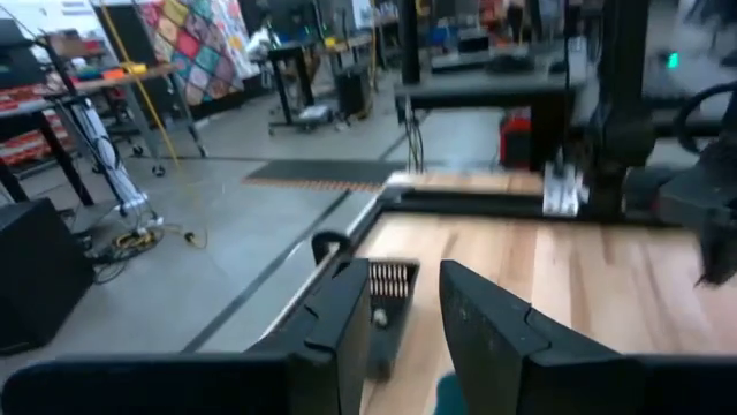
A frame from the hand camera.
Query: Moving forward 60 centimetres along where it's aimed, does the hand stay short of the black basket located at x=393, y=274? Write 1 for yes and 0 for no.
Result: 0
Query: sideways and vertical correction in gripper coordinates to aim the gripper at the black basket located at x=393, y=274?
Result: 1.7 centimetres to the right, 19.1 centimetres down
